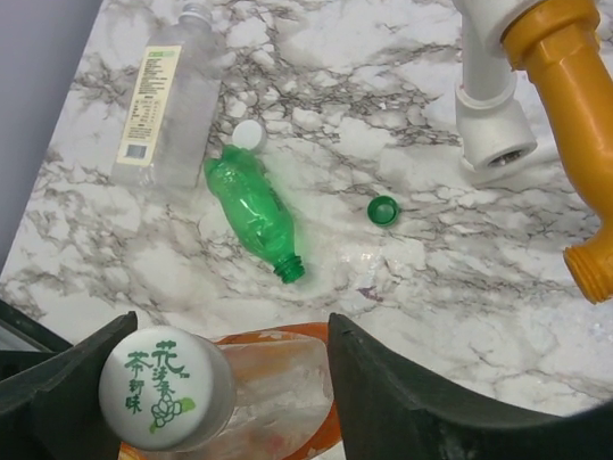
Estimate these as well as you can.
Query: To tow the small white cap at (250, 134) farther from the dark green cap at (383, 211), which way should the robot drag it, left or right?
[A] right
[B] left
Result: B
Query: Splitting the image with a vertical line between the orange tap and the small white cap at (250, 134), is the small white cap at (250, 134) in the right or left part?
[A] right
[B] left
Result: B
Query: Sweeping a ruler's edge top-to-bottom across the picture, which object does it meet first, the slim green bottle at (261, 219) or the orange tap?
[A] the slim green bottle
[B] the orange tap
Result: B
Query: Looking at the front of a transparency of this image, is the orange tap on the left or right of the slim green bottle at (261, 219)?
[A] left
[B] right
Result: B
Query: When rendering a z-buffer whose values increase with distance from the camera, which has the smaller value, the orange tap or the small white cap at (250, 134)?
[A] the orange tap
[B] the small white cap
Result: A
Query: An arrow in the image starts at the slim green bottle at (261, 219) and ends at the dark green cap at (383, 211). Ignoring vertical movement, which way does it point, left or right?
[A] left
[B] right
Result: B
